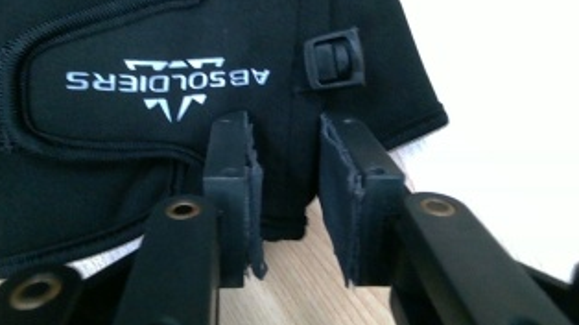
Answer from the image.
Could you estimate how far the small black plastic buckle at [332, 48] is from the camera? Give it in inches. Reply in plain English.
Roughly 3.5 inches.

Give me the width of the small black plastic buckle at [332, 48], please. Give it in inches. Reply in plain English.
About 0.5 inches, judging by the image.

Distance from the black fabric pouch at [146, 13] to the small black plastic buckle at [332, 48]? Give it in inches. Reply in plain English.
Estimated: 1.7 inches.

